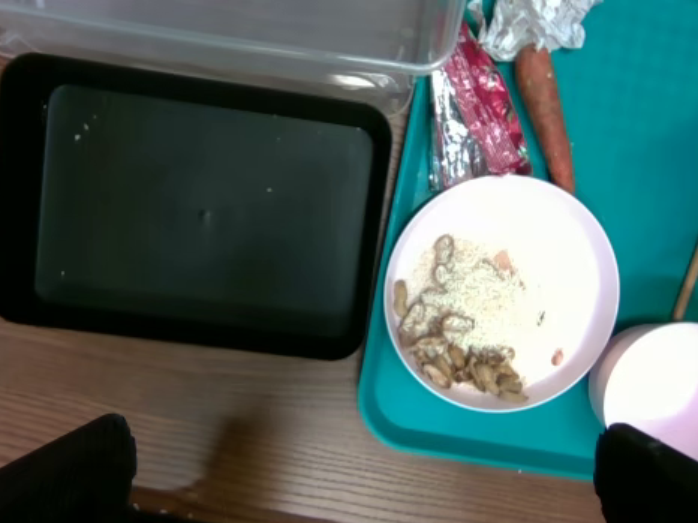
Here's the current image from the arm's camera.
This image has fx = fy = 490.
Input: If this photo were mirrored side-to-side, on which side of centre would the silvery wrapper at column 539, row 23 be: left or right?
Output: Left.
Input: Of the two upright gridlines in a rule-of-thirds overlay, which one, right or left, is closer to the white plate at column 513, row 212?
Output: Right.
